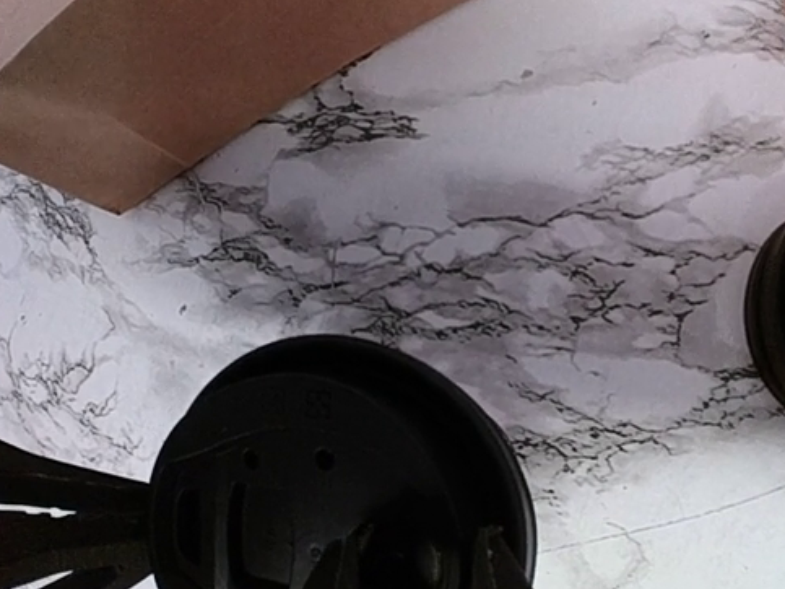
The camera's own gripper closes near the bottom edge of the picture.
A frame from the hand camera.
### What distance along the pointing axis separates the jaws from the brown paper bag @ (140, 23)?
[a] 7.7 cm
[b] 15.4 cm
[b] 15.4 cm

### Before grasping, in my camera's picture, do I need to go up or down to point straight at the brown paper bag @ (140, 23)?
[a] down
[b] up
[b] up

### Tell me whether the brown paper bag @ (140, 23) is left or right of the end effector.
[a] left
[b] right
[a] left

